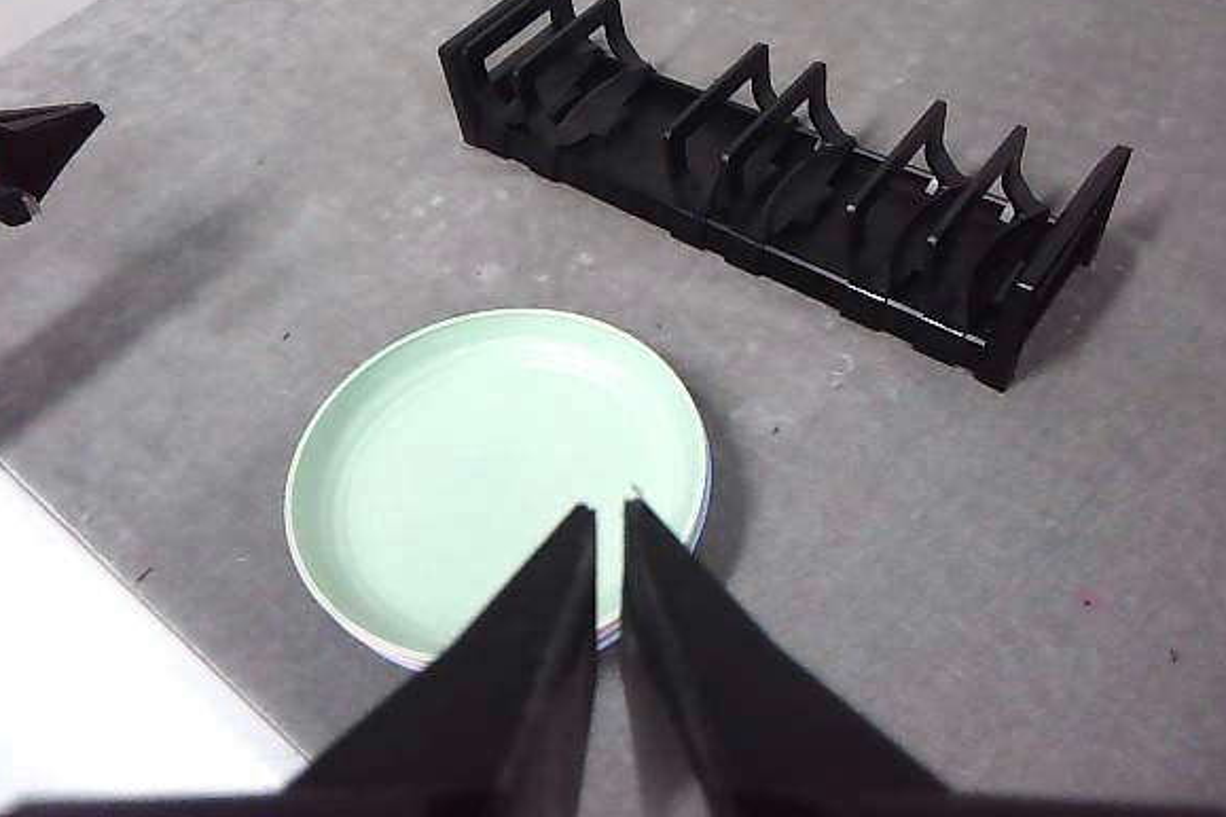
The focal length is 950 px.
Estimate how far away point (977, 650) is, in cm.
41.2
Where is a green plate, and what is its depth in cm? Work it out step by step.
Location: (445, 458)
Edge pixels: (286, 510), (708, 456)
Span in pixels = sqrt((708 - 286)^2 + (510 - 456)^2) = 425 px
True span ≈ 20.5 cm
Depth = focal length * true span / span in pixels = 950 * 20.5 / 425 = 45.8 cm
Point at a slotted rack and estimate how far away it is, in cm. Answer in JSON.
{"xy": [934, 261], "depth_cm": 47.7}
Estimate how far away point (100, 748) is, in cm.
43.4
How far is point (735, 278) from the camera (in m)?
0.569
